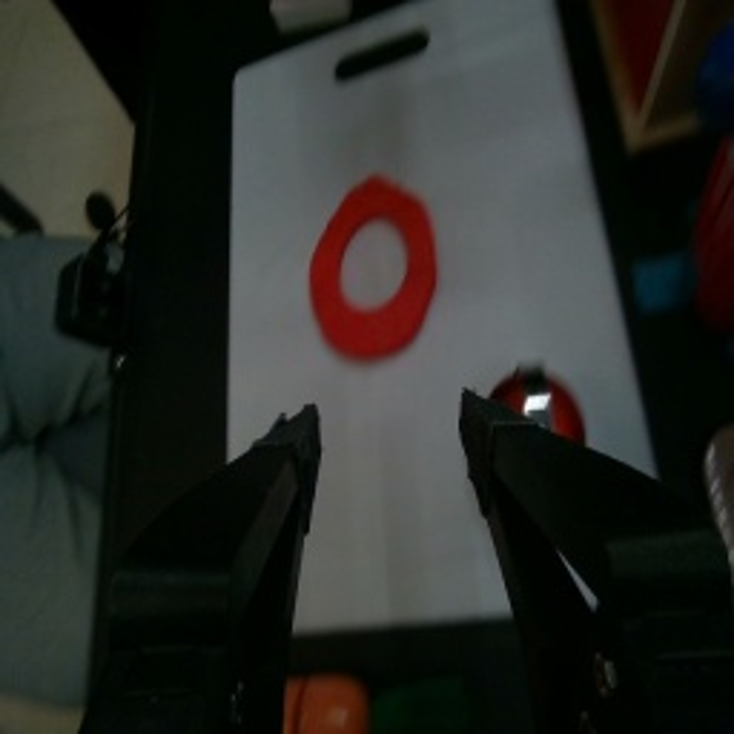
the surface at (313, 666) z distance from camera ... 29.6 cm
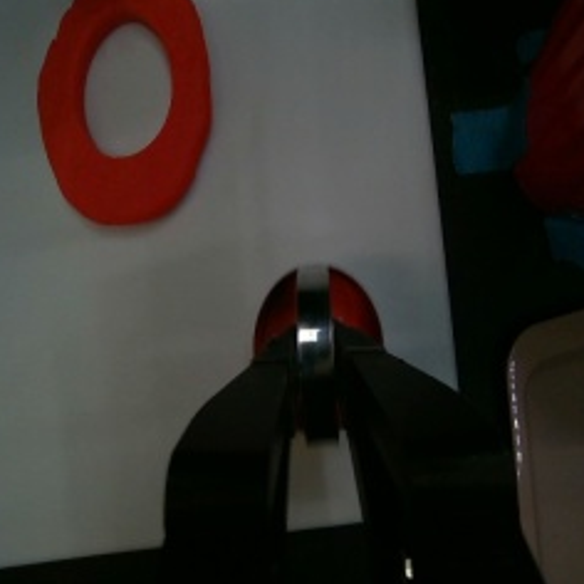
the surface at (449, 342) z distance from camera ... 20.1 cm
